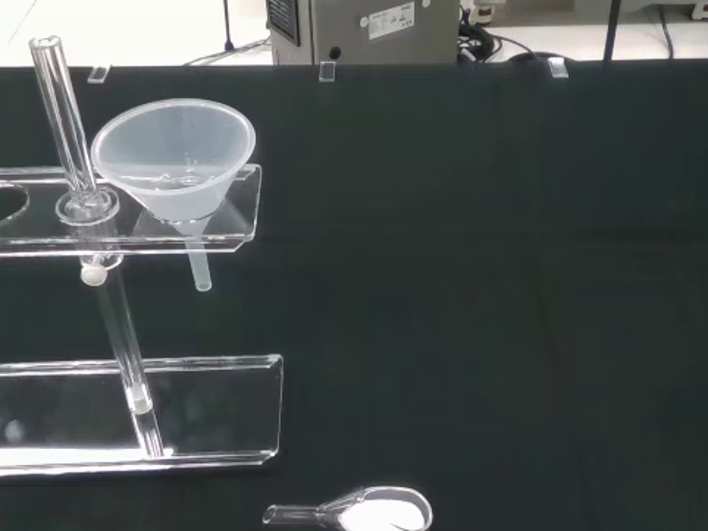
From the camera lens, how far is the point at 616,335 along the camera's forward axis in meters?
0.705

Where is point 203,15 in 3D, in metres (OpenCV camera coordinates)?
(-0.465, -0.778, 2.822)

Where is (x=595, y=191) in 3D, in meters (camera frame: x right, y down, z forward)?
(0.233, -0.072, 0.860)

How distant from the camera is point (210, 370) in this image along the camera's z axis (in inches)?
26.88

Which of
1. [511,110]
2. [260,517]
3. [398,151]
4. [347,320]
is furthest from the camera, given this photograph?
[511,110]

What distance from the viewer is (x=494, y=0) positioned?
8.678 ft

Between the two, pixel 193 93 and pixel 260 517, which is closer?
pixel 260 517

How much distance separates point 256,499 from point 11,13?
8.643 ft

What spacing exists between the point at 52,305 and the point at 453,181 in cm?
38.5

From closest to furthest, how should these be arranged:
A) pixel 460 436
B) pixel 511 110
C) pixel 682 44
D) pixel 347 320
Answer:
pixel 460 436 < pixel 347 320 < pixel 511 110 < pixel 682 44

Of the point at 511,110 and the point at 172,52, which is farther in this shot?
the point at 172,52

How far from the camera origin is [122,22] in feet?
9.160

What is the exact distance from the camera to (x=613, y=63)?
3.476ft

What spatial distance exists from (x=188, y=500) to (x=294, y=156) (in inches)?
16.51

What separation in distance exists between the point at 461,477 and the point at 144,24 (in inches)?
96.59

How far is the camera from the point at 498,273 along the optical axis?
76.6cm

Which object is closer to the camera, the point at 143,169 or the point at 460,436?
the point at 143,169

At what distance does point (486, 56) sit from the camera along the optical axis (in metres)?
2.513

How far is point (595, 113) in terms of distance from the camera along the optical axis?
97.1cm

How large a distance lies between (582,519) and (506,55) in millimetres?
2162

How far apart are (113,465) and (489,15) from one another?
2370 millimetres

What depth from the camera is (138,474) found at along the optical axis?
24.09 inches

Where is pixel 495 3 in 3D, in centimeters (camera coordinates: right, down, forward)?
(42.0, -77.8, 266.0)
